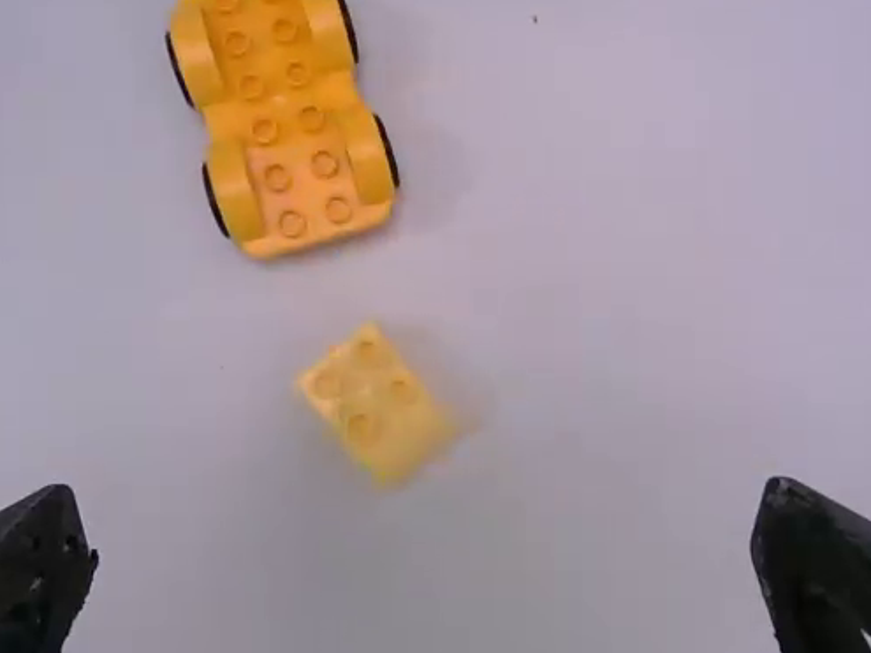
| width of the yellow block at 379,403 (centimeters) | 3.2 |
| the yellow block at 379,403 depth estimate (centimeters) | 21.7 |
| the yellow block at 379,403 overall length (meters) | 0.048 |
